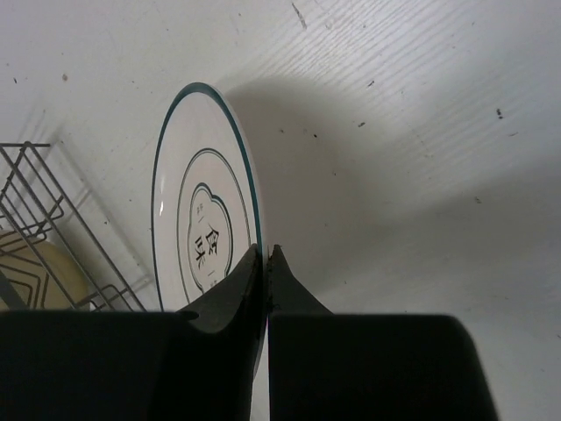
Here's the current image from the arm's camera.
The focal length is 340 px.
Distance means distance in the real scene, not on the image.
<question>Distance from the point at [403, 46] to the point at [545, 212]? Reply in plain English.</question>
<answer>A string stretched from the point at [545, 212] to the point at [403, 46] would measure 11 cm.</answer>
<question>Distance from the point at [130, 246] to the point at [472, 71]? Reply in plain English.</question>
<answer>A string stretched from the point at [472, 71] to the point at [130, 246] would measure 32 cm.</answer>
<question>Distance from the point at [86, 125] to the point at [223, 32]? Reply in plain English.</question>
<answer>A string stretched from the point at [223, 32] to the point at [86, 125] would measure 18 cm.</answer>
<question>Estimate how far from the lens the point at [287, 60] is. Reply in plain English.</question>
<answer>In this image, the depth of the point at [287, 60] is roughly 20 cm.</answer>
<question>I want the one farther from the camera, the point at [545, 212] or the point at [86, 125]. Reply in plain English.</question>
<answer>Seen from the camera, of the point at [545, 212] and the point at [86, 125] the further one is the point at [86, 125].</answer>
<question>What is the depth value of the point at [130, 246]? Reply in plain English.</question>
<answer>Judging by eye, the point at [130, 246] is 35 cm from the camera.</answer>
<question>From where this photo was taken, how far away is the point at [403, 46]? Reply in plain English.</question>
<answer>The depth of the point at [403, 46] is 17 cm.</answer>
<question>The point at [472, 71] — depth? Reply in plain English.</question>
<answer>The distance from the camera to the point at [472, 71] is 16 cm.</answer>
